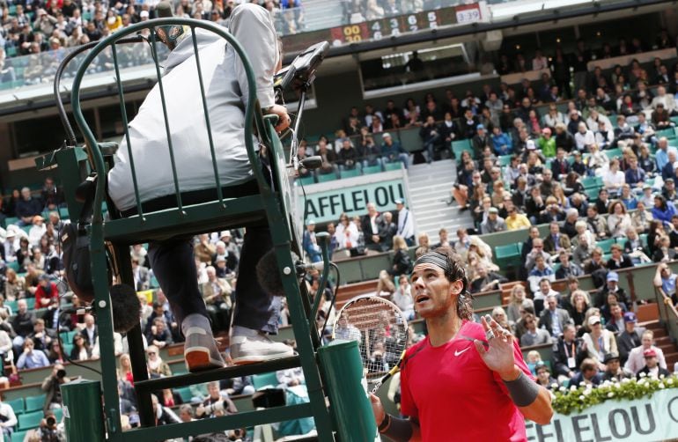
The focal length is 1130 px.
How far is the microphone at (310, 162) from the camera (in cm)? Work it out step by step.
Edge pixels: (300, 165), (322, 160)
True size parallel to the image plane ~ 8.7 cm
Apparent size = sqrt((322 - 300)**2 + (165 - 160)**2) = 23 px
Distance = focal length * true size / apparent size = 1130 * 8.7 / 23 = 427.4 cm
